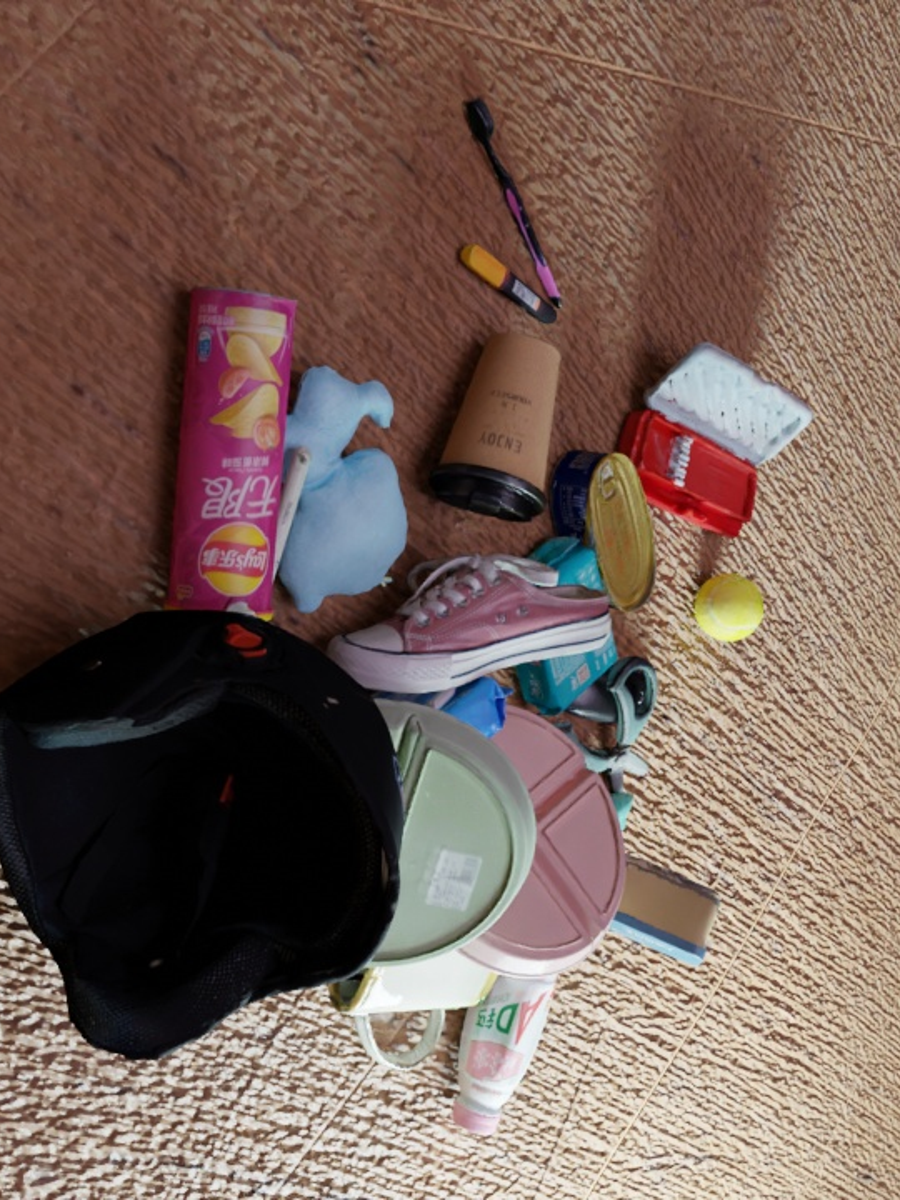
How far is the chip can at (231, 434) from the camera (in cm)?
99.6
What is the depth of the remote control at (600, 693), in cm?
138.5
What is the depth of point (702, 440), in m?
1.371
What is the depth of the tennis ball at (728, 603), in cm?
146.4
